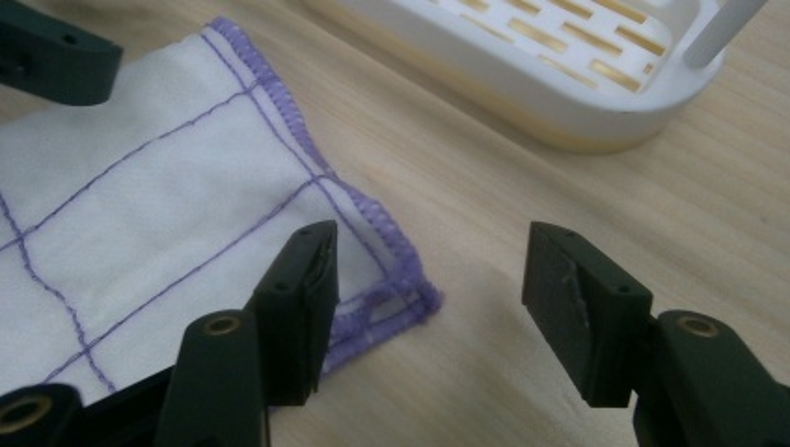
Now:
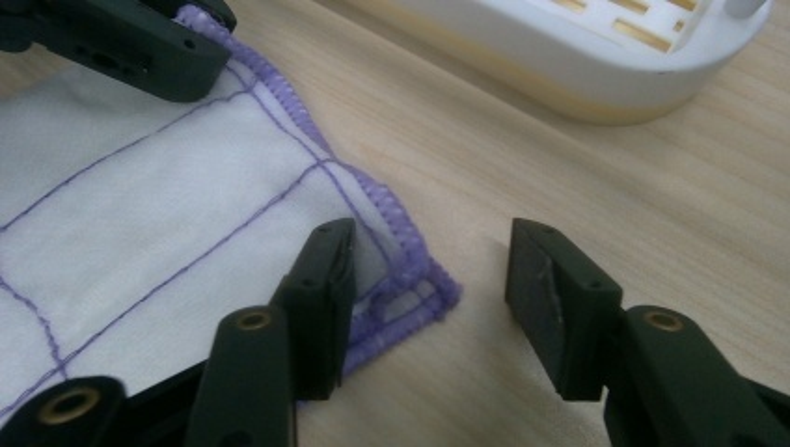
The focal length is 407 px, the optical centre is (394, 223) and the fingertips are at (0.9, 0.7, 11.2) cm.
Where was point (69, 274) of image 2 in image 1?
[94, 270]
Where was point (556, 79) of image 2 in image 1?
[536, 112]
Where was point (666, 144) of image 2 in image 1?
[634, 173]
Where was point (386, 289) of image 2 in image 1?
[383, 292]
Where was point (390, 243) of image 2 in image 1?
[385, 254]
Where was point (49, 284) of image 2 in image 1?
[75, 278]
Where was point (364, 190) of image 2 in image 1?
[357, 207]
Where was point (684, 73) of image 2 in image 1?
[646, 114]
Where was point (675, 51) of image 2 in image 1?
[642, 92]
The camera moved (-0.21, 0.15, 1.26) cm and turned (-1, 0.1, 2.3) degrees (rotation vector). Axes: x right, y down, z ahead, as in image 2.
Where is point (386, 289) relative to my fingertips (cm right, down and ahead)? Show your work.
In image 1: (383, 292)
Lens distortion: small
Without the rotation = (383, 292) rotated by (1, -0.1, -2.3) degrees = (385, 285)
Disparity in y = 285 - 289 = -4 px, too small to triangulate
Depth ≈ 10.9 cm
Right of the camera = (x - centre x) · depth / focal length = (386 - 394) · 10.9 / 407 = -0.2 cm
Down from the camera = (y - centre y) · depth / focal length = (289 - 223) · 10.9 / 407 = 1.8 cm
Offset = (right, down, depth) - fingertips = (-0.2, 1.8, 10.9) - (0.9, 0.7, 11.2) = (-1.1, 1.1, -0.3) cm
Is that point where the fingertips would close? yes
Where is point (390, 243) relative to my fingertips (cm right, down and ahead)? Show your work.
In image 1: (385, 254)
Lens distortion: small
Without the rotation = (385, 254) rotated by (1, -0.1, -2.3) degrees = (385, 247)
Disparity in x = 385 - 390 = -5 px, too small to triangulate
Depth ≈ 9.1 cm
Right of the camera = (x - centre x) · depth / focal length = (390 - 394) · 9.1 / 407 = -0.1 cm
Down from the camera = (y - centre y) · depth / focal length = (243 - 223) · 9.1 / 407 = 0.4 cm
Offset = (right, down, depth) - fingertips = (-0.1, 0.4, 9.1) - (0.9, 0.7, 11.2) = (-1.0, -0.3, -2.1) cm
Is that point where the fingertips would close? yes
